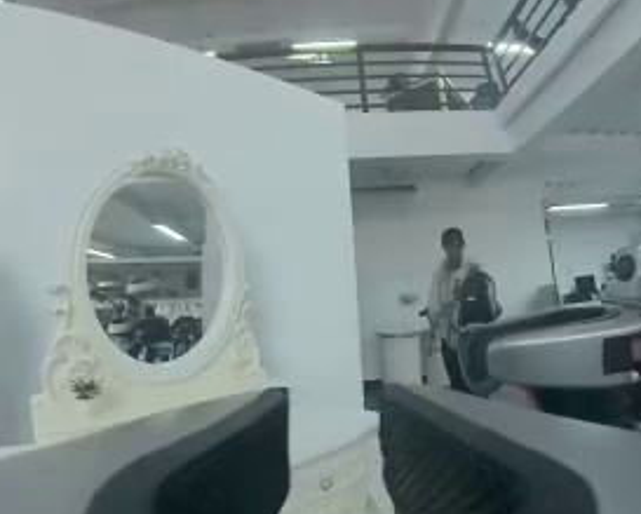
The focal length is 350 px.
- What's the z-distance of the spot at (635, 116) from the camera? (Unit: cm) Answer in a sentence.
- The range from the camera to the spot at (635, 116) is 284.8 centimeters.
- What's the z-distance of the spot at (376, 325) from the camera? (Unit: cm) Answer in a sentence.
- The range from the camera to the spot at (376, 325) is 402.8 centimeters.
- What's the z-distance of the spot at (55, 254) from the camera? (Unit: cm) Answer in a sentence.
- The range from the camera to the spot at (55, 254) is 137.6 centimeters.
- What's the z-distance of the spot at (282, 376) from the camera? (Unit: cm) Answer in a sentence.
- The range from the camera to the spot at (282, 376) is 137.0 centimeters.
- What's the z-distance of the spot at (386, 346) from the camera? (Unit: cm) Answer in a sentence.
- The range from the camera to the spot at (386, 346) is 355.4 centimeters.
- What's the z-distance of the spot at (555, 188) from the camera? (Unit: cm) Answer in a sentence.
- The range from the camera to the spot at (555, 188) is 477.2 centimeters.
